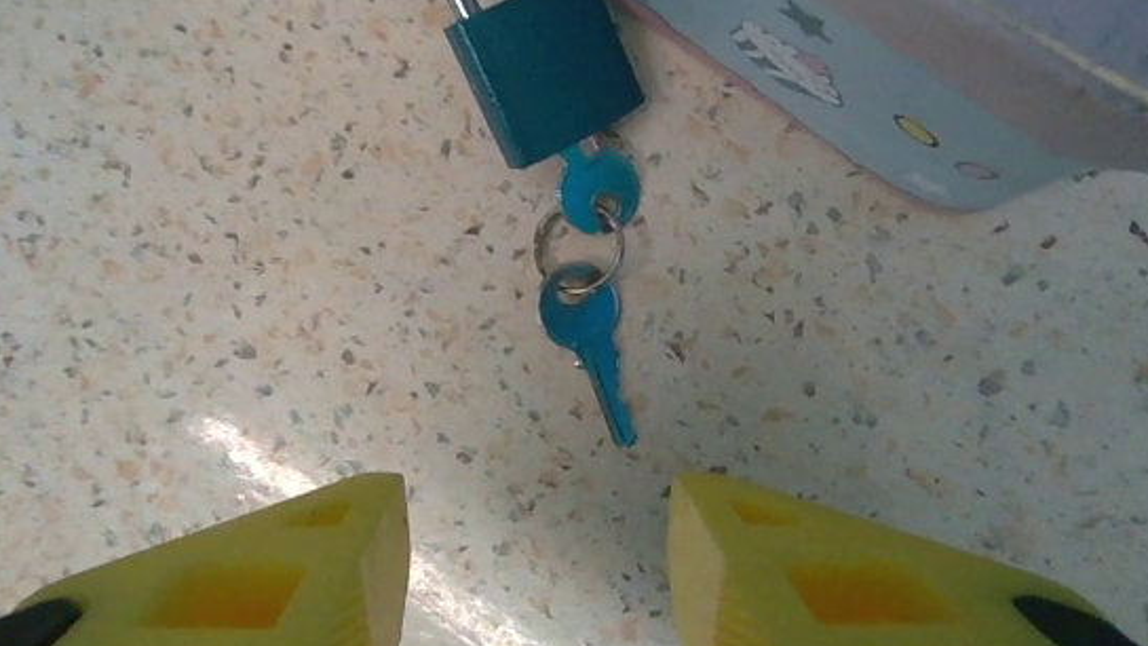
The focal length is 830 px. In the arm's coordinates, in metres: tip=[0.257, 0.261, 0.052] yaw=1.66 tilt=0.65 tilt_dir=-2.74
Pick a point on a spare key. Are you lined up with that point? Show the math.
Spare key: at (591, 336)
Where the gripper would land, going straight down: (595, 459)
Error right in the picture ≈ 0.001 m
Error up in the picture ≈ 0.019 m
Picture right, in the arm's axes = (cos(yaw), sin(yaw)) = (cos(1.66), sin(1.66)) = (-0.089, 0.996)
Picture up, in the arm's axes = (-sin(yaw), cos(yaw)) = (-0.996, -0.089)
Move = error right · picture right + error up · picture up = 0.001 · (-0.089, 0.996) + 0.019 · (-0.996, -0.089) = (-0.019, -0.001) m
New position = tip + move = (0.257, 0.261) + (-0.019, -0.001) = (0.238, 0.260) m
Length of the move = √((-0.019)² + (-0.001)²) = 0.019 m
Lined up (within 0.02 m)? 0.019 < 0.02, so yes
